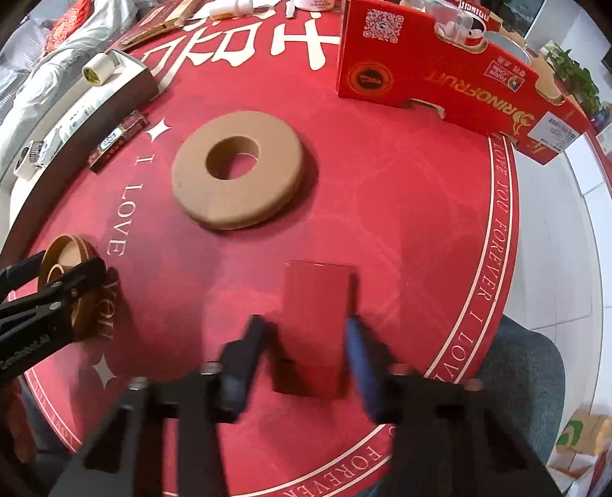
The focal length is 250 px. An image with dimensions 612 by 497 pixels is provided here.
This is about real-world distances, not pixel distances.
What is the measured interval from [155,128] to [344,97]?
16.0cm

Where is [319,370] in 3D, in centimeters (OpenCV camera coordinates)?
(0.6, 6.0, 11.1)

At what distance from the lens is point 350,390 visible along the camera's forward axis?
0.12 m

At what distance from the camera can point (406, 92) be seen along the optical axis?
0.15 m

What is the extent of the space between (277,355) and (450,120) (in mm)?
221

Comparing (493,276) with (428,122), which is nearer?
(493,276)

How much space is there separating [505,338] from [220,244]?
0.20 meters

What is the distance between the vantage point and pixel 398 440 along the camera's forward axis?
0.05 metres

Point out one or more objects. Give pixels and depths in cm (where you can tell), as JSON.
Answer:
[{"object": "small plain red box", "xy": [316, 305], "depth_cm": 12.0}, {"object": "solid brown ring", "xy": [237, 209]}, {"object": "big red fruit carton", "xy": [444, 76], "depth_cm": 12.5}]

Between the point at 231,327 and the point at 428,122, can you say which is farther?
the point at 428,122

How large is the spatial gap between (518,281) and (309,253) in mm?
174

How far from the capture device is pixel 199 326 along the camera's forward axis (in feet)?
0.40

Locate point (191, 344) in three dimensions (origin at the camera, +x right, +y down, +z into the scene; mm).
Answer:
(-64, 53, 120)

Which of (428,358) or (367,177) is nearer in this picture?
(428,358)

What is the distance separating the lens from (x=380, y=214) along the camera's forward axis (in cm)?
14.3

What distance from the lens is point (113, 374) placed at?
0.366 feet

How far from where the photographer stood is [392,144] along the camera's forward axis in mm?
158

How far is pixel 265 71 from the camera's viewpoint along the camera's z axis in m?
0.18
